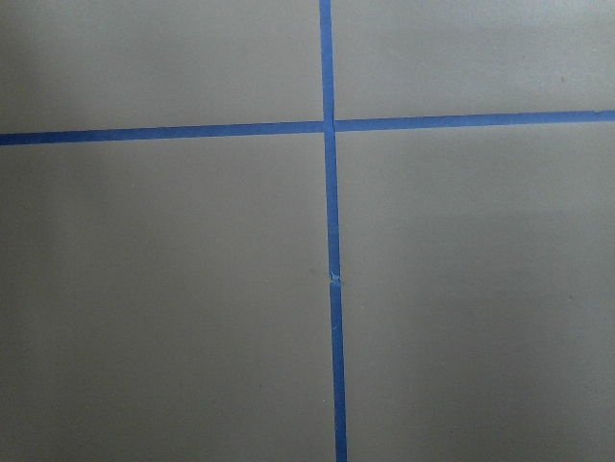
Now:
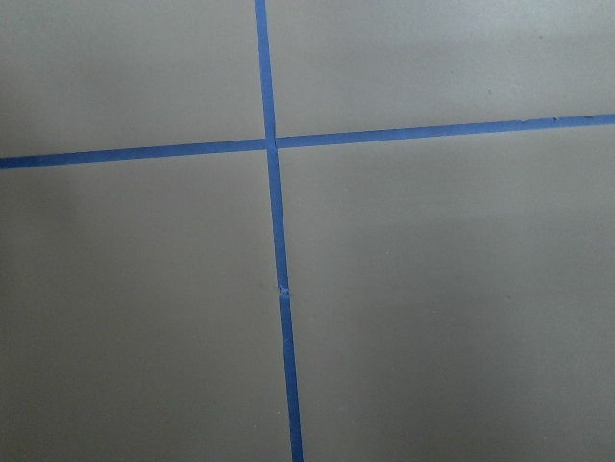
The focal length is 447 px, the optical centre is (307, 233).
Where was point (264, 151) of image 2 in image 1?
[322, 134]
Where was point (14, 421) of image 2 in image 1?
[64, 391]
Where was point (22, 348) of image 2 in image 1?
[74, 321]
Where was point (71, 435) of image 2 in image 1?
[118, 409]
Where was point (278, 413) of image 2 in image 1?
[323, 401]
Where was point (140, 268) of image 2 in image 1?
[192, 247]
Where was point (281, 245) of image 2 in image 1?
[334, 232]
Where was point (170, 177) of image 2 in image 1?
[225, 157]
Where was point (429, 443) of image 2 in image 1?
[476, 442]
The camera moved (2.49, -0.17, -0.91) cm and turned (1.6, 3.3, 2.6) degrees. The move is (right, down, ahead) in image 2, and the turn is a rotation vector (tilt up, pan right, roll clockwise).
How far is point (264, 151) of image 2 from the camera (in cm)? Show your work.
In image 1: (322, 134)
Lens distortion: small
With the camera's turn undone = (322, 134) rotated by (-1.6, -3.3, -2.6) degrees = (292, 147)
Disparity in x = 292 − 264 = 28 px
Pixels from centre = 292 − 307 = -15 px
Depth = (focal length × move right − pixels from centre × move ahead) / disparity = (447 × 2.49 − (-15) × (-0.91)) / 28 = (1113.03 − 13.65) / 28 = 1099.38 / 28 = 39.3 cm
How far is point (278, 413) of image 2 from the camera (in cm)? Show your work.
In image 1: (323, 401)
Lens distortion: small
With the camera's turn undone = (323, 401) rotated by (-1.6, -3.3, -2.6) degrees = (305, 415)
Disparity in x = 305 − 278 = 27 px
Pixels from centre = 305 − 307 = -2 px
Depth = (focal length × move right − pixels from centre × move ahead) / disparity = (447 × 2.49 − (-2) × (-0.91)) / 27 = (1113.03 − 1.82) / 27 = 1111.21 / 27 = 41.2 cm
